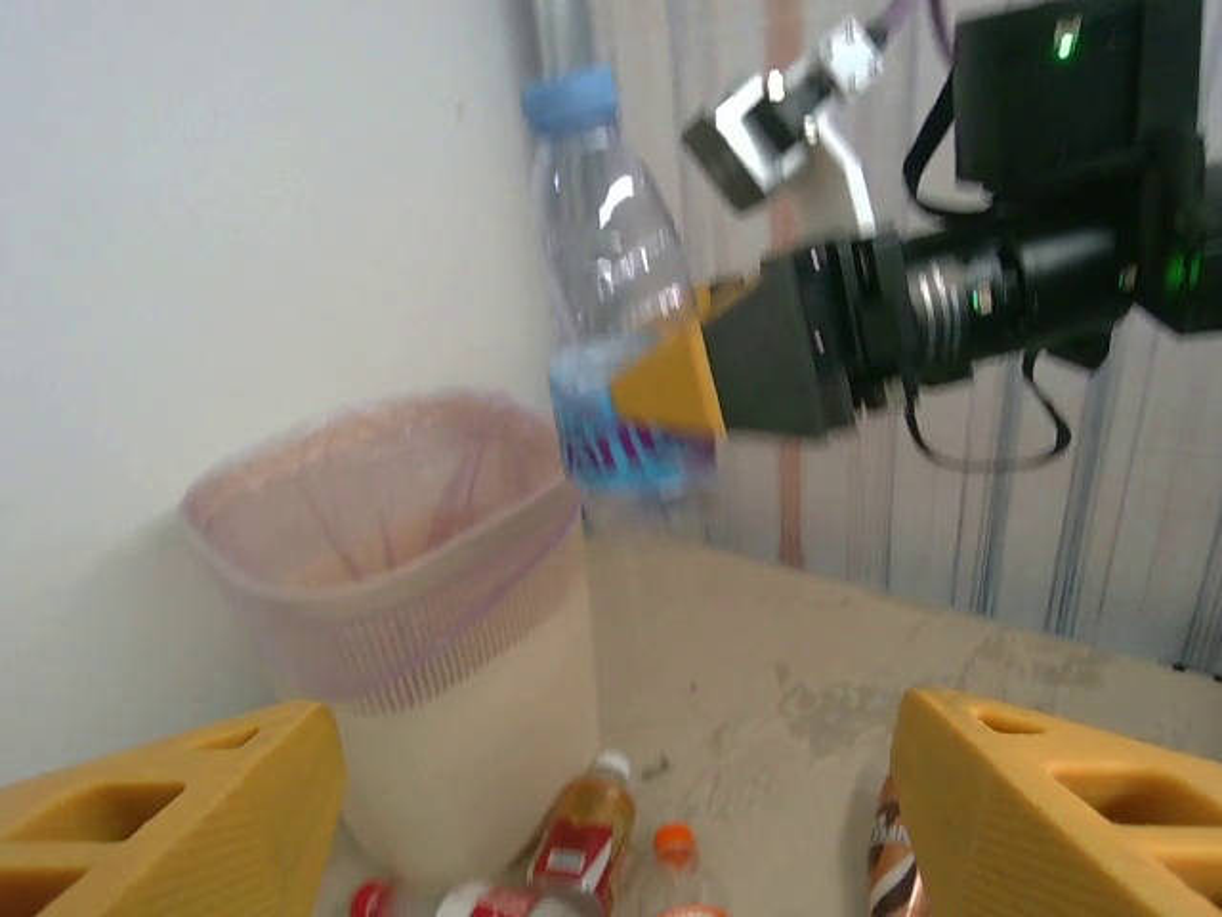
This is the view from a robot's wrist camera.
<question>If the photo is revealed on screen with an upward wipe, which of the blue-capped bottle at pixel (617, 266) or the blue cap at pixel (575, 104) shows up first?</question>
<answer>the blue-capped bottle</answer>
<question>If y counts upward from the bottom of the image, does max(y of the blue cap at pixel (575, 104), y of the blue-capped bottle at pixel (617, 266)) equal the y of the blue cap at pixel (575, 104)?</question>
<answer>yes</answer>
